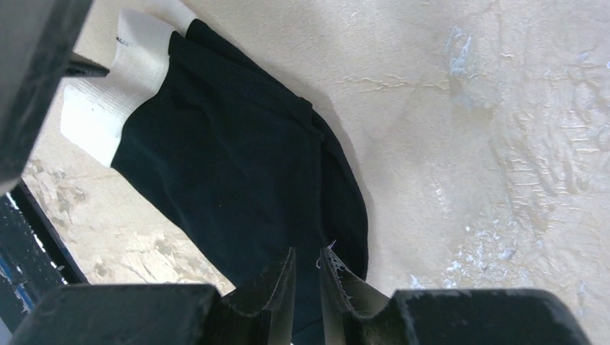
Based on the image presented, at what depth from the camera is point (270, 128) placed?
0.643ft

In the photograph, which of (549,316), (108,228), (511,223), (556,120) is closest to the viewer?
(549,316)

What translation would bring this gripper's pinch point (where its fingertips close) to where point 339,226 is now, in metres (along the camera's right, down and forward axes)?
(0.022, -0.003, 0.059)

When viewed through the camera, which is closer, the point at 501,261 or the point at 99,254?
the point at 501,261

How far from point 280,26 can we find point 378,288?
0.186m

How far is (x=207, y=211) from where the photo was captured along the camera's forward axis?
8.77 inches

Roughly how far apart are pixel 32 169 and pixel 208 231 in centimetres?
18.1

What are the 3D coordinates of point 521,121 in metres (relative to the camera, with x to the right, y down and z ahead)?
(0.116, -0.030, 0.170)

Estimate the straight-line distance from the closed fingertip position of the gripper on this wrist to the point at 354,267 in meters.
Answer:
0.075

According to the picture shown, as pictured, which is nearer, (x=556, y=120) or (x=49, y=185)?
(x=556, y=120)

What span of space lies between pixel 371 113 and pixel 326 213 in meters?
0.069

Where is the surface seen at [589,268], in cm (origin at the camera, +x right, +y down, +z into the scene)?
(16.6, 5.5, 18.4)

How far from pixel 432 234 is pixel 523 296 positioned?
179 millimetres

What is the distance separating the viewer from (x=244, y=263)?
231 millimetres

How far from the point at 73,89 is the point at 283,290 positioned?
17.4cm

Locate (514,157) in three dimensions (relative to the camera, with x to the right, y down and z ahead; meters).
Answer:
(0.116, -0.011, 0.176)

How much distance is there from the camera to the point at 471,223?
0.632 ft

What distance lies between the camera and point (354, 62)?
0.182 meters

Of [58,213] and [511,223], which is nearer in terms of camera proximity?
[511,223]

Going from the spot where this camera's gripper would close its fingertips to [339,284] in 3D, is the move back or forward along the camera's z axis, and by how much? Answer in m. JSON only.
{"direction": "back", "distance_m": 0.056}

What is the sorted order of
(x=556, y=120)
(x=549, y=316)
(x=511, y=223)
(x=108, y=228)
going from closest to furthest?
(x=549, y=316), (x=556, y=120), (x=511, y=223), (x=108, y=228)

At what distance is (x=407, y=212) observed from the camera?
200mm

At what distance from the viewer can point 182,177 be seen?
0.698 ft

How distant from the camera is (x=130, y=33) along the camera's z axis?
19.1cm

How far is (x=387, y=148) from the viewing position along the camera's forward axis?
0.629 feet

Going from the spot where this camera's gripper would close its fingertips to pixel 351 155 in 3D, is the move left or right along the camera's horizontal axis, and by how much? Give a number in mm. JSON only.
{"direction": "right", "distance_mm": 28}

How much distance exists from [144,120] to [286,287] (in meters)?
0.155
